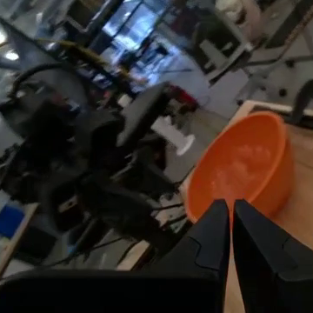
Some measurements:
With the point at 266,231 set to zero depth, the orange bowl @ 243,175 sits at 42.8cm.
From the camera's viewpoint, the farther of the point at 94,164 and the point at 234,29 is the point at 234,29.
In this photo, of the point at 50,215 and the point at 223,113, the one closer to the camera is the point at 50,215.
